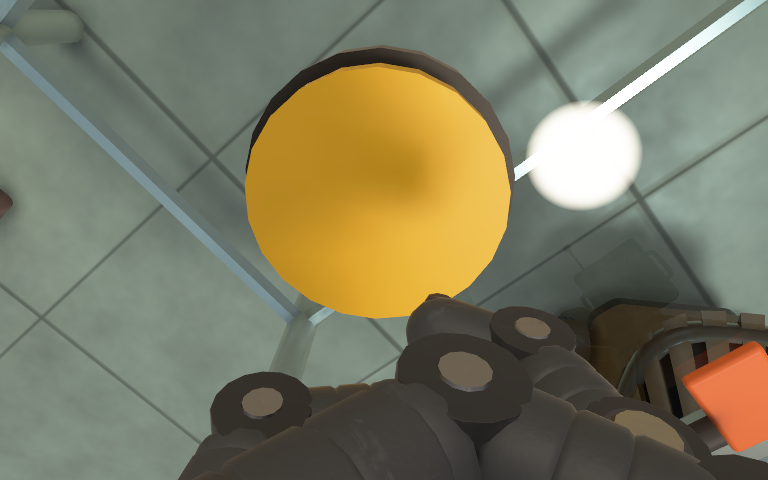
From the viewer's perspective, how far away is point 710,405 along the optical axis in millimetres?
258

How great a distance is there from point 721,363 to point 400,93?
21.2cm

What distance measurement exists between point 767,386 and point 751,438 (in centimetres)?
3.5

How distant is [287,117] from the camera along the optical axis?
0.581 ft

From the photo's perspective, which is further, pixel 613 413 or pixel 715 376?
pixel 715 376

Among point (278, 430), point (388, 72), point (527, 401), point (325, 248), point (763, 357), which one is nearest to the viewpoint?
point (527, 401)

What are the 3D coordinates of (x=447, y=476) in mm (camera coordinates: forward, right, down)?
(53, 7, 25)

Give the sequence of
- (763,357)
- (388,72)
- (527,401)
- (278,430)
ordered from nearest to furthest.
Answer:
(527,401) < (278,430) < (388,72) < (763,357)

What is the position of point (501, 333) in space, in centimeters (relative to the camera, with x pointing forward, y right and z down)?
(11.2, 2.6, 2.1)

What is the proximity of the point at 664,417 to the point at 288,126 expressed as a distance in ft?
0.465

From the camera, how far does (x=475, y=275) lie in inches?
7.85

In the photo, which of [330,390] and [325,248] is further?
[325,248]

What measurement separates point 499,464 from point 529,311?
0.069 meters

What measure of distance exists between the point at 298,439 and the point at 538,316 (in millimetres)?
81

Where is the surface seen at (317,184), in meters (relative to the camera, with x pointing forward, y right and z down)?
(0.187, -0.025, -0.021)

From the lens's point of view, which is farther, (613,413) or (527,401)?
(613,413)

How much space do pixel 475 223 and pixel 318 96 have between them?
0.242 feet

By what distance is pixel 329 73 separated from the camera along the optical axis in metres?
0.184

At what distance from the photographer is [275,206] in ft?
0.627

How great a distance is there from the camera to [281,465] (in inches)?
1.90

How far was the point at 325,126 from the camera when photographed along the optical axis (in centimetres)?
17.8

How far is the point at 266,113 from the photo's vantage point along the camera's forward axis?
19.4 cm

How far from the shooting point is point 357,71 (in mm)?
170
